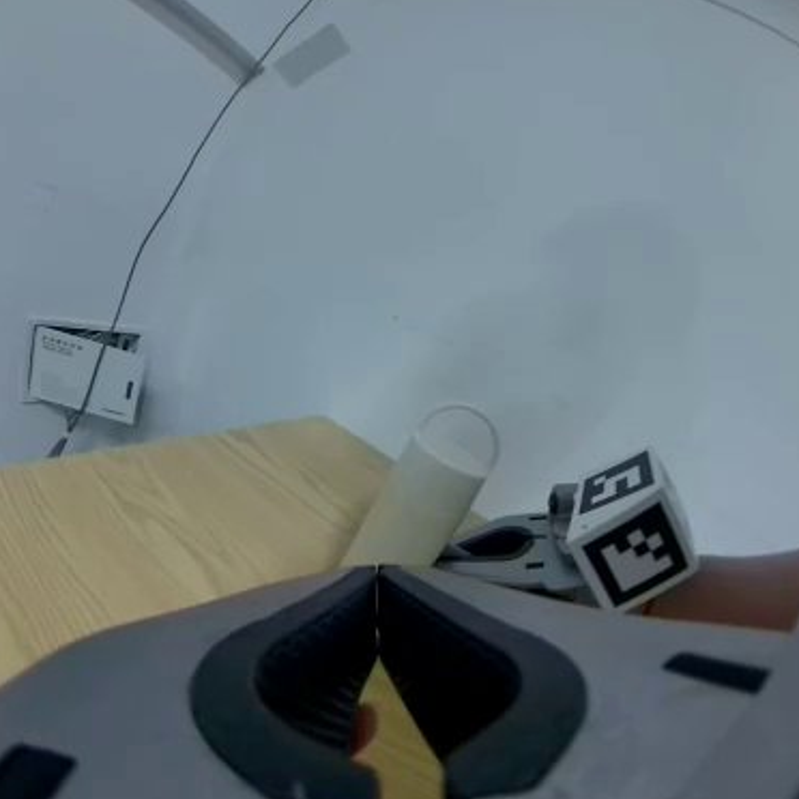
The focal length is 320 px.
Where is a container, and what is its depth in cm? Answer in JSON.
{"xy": [424, 486], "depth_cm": 19.6}
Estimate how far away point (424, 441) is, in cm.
20.2
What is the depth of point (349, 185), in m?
0.631
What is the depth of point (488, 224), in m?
0.519
